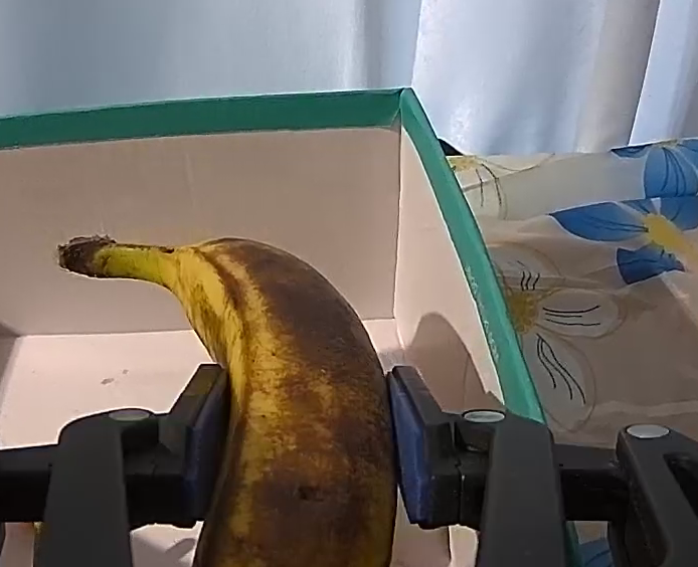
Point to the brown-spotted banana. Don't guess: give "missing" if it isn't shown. column 285, row 379
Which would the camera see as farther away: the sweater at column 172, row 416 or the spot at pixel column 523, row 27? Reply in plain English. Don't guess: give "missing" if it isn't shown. missing
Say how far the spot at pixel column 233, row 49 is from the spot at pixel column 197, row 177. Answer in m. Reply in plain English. The 3D distance between the spot at pixel column 233, row 49 and the spot at pixel column 197, row 177 comes to 0.16 meters.
